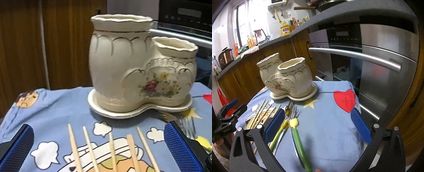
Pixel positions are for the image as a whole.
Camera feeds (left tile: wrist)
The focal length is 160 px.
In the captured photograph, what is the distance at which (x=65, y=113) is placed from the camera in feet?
0.834

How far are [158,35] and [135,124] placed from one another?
11.32 inches

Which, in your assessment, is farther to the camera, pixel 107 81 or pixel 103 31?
pixel 107 81

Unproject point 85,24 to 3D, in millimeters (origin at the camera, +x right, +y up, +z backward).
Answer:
(-82, 254, -637)

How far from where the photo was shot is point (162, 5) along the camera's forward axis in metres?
0.420

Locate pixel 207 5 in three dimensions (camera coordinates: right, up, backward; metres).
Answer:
(0.281, 0.215, -0.337)

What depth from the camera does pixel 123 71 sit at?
0.650 ft

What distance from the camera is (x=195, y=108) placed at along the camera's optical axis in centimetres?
27.5

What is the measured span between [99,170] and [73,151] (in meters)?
0.043

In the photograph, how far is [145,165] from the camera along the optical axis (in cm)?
17.7

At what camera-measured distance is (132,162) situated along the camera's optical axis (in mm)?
182

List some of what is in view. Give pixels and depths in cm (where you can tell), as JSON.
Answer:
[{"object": "ceramic holder", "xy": [141, 63], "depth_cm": 19.9}, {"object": "blue cartoon cloth", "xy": [26, 158]}]

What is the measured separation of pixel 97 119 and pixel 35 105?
0.111 metres

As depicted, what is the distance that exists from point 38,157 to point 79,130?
74 mm

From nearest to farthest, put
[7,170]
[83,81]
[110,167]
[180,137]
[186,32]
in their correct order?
[7,170], [180,137], [110,167], [186,32], [83,81]

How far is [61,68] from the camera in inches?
33.92

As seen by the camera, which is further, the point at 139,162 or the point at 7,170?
the point at 139,162

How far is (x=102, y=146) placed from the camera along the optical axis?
0.669ft
